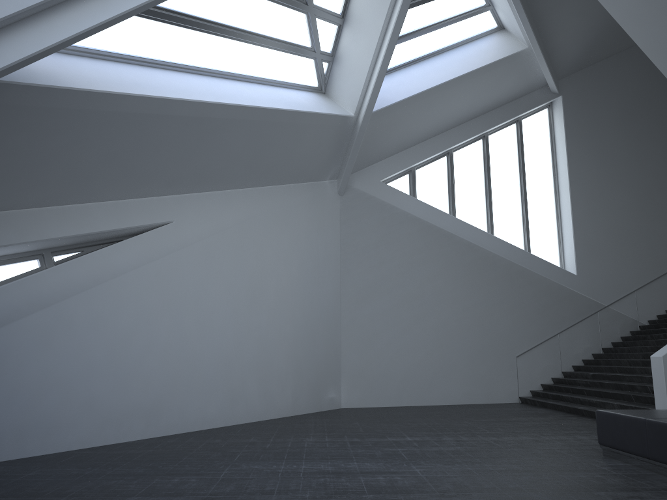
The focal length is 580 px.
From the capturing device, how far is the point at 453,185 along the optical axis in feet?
57.0

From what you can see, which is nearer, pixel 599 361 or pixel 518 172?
pixel 599 361

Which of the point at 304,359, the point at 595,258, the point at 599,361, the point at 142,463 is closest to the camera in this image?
the point at 142,463

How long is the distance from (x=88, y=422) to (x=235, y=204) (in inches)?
203

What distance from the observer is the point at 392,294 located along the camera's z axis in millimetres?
15592

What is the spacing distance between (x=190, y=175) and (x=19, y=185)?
3.21m

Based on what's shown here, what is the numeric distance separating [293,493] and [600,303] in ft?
49.0

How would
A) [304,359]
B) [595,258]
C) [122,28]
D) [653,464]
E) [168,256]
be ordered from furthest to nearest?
[595,258] → [304,359] → [168,256] → [122,28] → [653,464]

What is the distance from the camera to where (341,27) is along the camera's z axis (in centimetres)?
1288

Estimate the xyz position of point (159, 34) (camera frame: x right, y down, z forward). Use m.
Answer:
(-2.81, -3.47, 9.31)

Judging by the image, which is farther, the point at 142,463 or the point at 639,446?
the point at 142,463

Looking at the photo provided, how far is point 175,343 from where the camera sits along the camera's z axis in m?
9.90

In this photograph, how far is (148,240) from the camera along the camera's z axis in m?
9.71

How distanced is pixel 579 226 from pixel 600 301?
7.73 ft

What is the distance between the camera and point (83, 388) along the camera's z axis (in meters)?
8.28

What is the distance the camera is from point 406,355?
50.5 feet

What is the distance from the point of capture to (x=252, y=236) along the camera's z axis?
1207 centimetres

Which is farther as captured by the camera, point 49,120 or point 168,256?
point 168,256

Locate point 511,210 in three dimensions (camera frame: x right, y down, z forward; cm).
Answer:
(555, -123, 1800)

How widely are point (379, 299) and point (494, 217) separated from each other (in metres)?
4.97

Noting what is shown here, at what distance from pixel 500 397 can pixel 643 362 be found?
3.81 m

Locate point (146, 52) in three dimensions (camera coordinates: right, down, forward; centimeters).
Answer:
(-303, -320, 934)

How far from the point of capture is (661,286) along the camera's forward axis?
18.5 m
